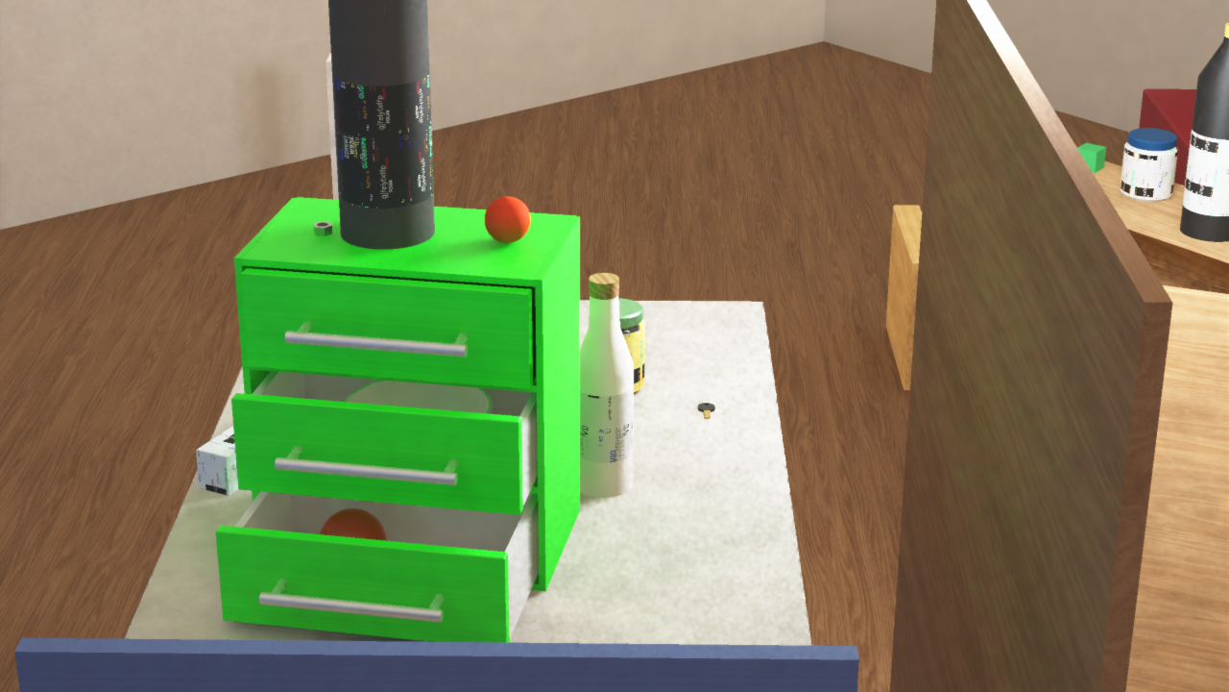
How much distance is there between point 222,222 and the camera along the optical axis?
5143mm

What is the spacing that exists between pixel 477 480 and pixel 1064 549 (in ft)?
1.696

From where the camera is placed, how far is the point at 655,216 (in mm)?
5194

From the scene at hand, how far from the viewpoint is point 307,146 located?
5586 mm

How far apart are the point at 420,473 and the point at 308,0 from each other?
12.541ft

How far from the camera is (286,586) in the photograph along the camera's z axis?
73.05 inches

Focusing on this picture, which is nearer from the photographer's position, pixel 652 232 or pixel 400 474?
pixel 400 474

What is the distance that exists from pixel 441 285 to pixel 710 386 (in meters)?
0.610

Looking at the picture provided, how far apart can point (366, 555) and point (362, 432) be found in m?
0.110

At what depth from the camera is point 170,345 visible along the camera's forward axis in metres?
4.442

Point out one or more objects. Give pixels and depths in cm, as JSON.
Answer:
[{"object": "ball", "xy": [507, 219], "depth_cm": 188.1}]

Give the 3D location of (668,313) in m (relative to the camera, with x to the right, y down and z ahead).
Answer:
(0.068, -0.040, 2.572)

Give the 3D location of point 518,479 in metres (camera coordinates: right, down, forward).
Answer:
(-0.086, 0.119, 1.839)

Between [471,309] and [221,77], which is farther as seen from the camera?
[221,77]

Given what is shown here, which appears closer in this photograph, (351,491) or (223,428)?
(351,491)

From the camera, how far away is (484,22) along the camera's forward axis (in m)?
5.832

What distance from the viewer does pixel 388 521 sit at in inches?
79.03

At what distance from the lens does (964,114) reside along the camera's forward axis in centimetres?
224.7
